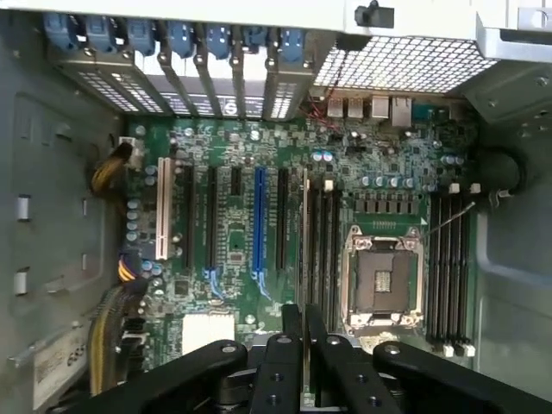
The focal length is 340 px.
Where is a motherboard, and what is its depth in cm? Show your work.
Location: (254, 217)
Edges: (124, 243), (430, 226)
Size in pixels = √((430 - 124)² + (243 - 226)²) = 306 px
Real size ≈ 27.9 cm
Depth = focal length · real size / size in pixels = 340 · 27.9 / 306 = 31.0 cm
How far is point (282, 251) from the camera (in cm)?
30.1
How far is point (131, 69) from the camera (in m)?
0.196
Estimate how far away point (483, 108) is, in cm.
26.1
